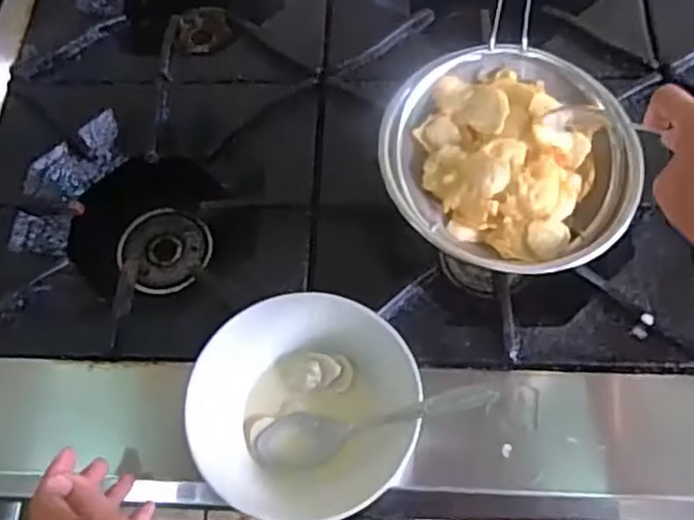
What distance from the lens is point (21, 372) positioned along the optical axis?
138.8 centimetres

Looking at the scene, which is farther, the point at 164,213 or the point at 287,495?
the point at 164,213

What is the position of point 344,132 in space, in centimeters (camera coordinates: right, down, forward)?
(-0.2, -11.5, 66.1)

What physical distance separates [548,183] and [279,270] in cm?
22.4

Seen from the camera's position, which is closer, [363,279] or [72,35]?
[363,279]

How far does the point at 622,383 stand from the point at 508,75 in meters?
0.350

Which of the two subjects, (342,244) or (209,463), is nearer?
(209,463)

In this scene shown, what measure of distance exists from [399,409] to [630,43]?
1.373 ft

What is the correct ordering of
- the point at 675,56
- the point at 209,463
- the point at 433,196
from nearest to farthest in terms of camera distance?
1. the point at 209,463
2. the point at 433,196
3. the point at 675,56

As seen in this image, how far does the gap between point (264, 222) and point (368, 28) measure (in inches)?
9.09

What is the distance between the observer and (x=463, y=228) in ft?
1.835

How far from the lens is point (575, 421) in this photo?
2.578 ft

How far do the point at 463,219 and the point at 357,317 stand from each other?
0.110 metres

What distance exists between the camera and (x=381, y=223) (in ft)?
2.035

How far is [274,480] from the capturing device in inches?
20.13

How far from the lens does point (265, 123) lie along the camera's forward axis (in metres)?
0.676

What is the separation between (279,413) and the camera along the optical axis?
0.536 metres

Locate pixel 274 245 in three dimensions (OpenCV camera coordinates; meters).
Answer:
(-0.061, -0.012, 0.617)

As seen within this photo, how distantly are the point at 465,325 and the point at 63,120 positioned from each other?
42.7 centimetres

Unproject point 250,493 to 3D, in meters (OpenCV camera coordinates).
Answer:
(-0.066, 0.159, 0.502)

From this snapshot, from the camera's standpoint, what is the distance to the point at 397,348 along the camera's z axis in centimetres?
51.8

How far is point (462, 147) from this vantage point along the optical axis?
0.565 meters

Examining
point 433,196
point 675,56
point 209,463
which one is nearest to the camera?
point 209,463
